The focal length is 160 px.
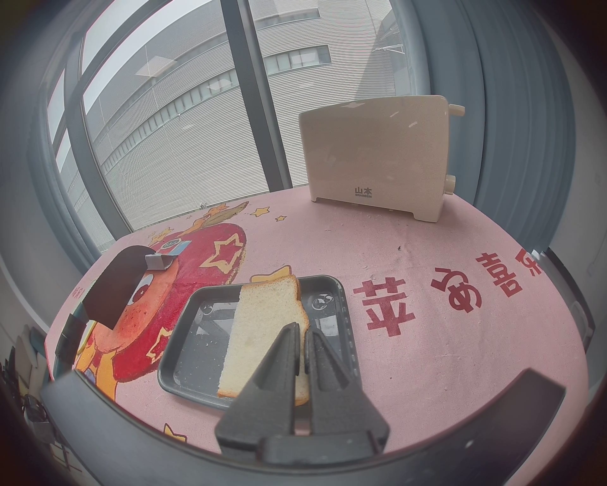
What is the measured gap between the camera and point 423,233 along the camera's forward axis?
0.595 ft

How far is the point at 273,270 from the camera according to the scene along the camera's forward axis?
0.183 m

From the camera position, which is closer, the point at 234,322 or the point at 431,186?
the point at 234,322

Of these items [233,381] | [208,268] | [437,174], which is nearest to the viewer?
[233,381]

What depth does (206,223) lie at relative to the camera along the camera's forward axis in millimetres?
344

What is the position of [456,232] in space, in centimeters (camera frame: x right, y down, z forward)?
(19.9, -1.5, 16.8)

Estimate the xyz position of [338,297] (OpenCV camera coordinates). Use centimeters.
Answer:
(2.8, 4.3, 12.9)

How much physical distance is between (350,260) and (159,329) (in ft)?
0.750

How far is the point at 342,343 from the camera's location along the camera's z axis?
10.2cm

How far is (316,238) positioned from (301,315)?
134 mm

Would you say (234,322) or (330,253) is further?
(330,253)

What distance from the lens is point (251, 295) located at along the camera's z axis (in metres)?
0.110

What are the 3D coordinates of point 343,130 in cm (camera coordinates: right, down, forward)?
(5.5, -15.4, 19.5)

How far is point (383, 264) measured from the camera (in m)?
0.158

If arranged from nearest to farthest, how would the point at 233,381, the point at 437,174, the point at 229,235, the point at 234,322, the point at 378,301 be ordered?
the point at 233,381 → the point at 234,322 → the point at 378,301 → the point at 437,174 → the point at 229,235

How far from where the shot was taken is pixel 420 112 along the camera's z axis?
0.425ft

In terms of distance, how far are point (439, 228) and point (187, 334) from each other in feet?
1.033

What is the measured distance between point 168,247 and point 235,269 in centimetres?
23.0

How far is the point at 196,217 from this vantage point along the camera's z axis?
1.300 feet

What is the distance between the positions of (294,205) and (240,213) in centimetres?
12.3

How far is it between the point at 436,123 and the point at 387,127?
59 mm

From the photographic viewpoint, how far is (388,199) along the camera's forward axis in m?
0.214

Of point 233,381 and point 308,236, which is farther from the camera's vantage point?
point 308,236
